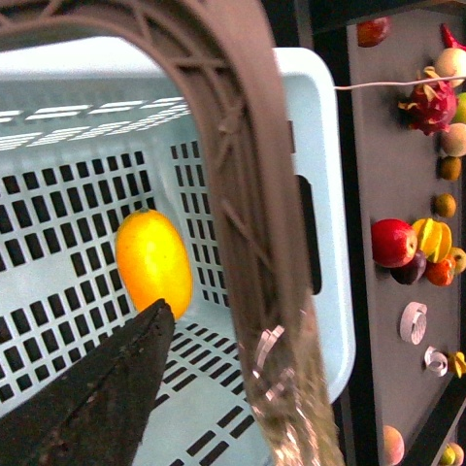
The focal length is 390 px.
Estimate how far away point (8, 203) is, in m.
0.298
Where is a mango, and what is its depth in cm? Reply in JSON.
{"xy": [153, 263], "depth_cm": 32.8}
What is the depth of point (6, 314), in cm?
30.6
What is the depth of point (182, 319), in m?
0.424
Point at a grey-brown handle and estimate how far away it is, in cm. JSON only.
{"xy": [241, 194], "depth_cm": 7.1}
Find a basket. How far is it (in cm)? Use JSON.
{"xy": [66, 146], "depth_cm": 32.0}
